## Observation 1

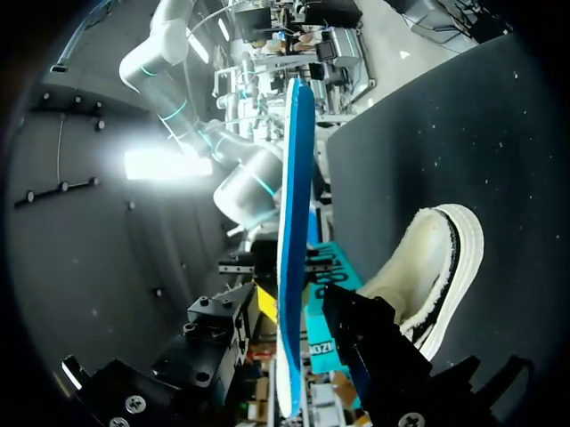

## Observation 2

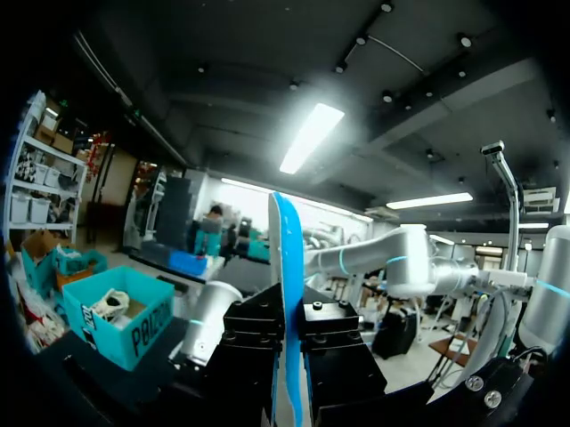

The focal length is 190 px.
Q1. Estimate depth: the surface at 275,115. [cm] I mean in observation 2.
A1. 255.2 cm

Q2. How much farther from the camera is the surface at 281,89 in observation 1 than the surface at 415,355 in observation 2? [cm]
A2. 146.2 cm

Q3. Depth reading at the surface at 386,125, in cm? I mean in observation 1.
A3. 24.6 cm

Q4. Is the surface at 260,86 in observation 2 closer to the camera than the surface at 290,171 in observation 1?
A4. no

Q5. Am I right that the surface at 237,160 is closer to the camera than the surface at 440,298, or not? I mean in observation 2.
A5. no

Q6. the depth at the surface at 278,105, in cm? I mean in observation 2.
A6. 237.0 cm

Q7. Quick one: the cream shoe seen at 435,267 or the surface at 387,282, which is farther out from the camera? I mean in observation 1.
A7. the surface at 387,282

